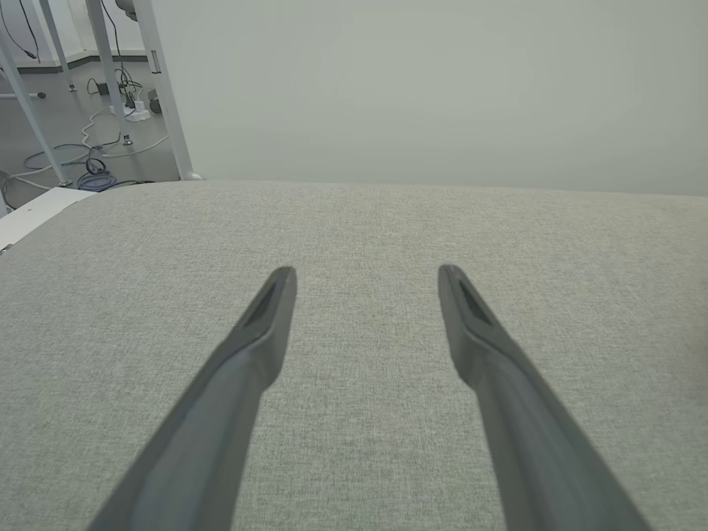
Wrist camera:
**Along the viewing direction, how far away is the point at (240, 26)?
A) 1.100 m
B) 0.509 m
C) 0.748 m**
B

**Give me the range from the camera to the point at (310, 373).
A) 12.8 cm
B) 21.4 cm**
B

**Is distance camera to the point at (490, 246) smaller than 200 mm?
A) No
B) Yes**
A

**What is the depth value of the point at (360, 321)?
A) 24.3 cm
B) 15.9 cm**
A

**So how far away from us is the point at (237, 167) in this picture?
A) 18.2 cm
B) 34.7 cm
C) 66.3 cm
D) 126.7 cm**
C

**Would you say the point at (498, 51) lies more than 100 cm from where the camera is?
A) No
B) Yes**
A

